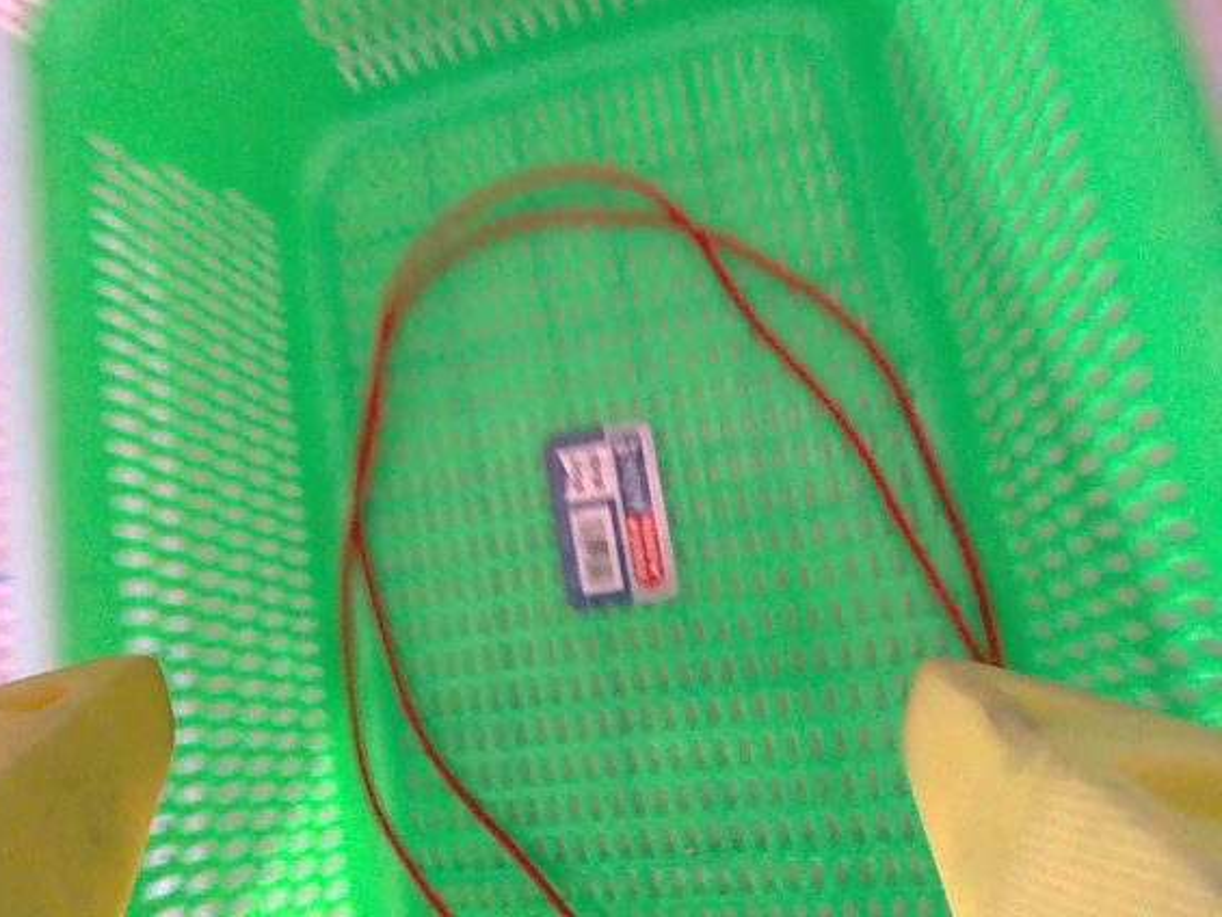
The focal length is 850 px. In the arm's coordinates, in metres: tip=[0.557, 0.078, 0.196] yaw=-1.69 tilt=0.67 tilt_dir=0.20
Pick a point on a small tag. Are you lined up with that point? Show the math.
Small tag: at (604, 472)
Going straight down, the gripper lands at: (671, 597)
Error right in the picture ~ -0.020 m
Error up in the picture ~ 0.038 m
Picture right, in the arm's axes = (cos(yaw), sin(yaw)) = (cos(-1.69), sin(-1.69)) = (-0.119, -0.993)
Picture up, in the arm's axes = (-sin(yaw), cos(yaw)) = (0.993, -0.119)
Move = error right * picture right + error up * picture up = -0.020 * (-0.119, -0.993) + 0.038 * (0.993, -0.119) = (0.040, 0.015) m
Target = tip + move = (0.557, 0.078) + (0.040, 0.015) = (0.597, 0.093) m
Distance to move = sqrt(0.040**2 + 0.015**2) = 0.043 m
Lined up (within 0.02 m)? 0.043 >= 0.02, so no
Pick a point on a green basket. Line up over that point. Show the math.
Green basket: at (907, 83)
Going straight down, the gripper lands at: (671, 597)
Error right in the picture ~ 0.072 m
Error up in the picture ~ 0.145 m
Picture right, in the arm's axes = (cos(yaw), sin(yaw)) = (cos(-1.69), sin(-1.69)) = (-0.119, -0.993)
Picture up, in the arm's axes = (-sin(yaw), cos(yaw)) = (0.993, -0.119)
Move = error right * picture right + error up * picture up = 0.072 * (-0.119, -0.993) + 0.145 * (0.993, -0.119) = (0.135, -0.089) m
Target = tip + move = (0.557, 0.078) + (0.135, -0.089) = (0.692, -0.011) m
Distance to move = sqrt(0.135**2 + (-0.089)**2) = 0.162 m
Lined up before moving (within 0.02 m)? 0.162 >= 0.02, so no
